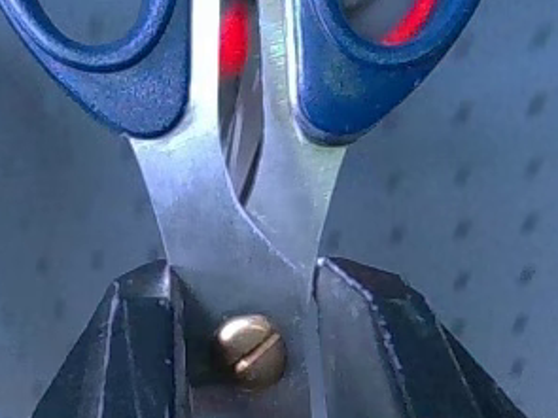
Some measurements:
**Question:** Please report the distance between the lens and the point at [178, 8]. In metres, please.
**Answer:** 0.091

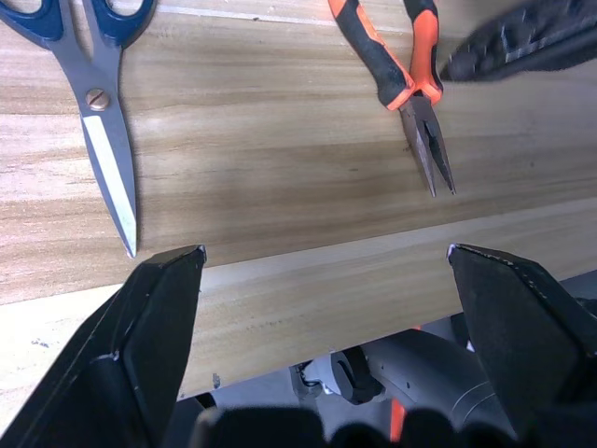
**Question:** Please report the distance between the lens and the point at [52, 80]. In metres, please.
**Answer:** 0.164

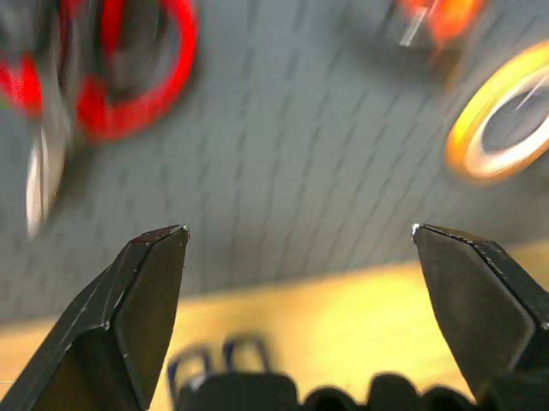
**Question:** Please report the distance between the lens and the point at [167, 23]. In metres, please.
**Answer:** 0.147

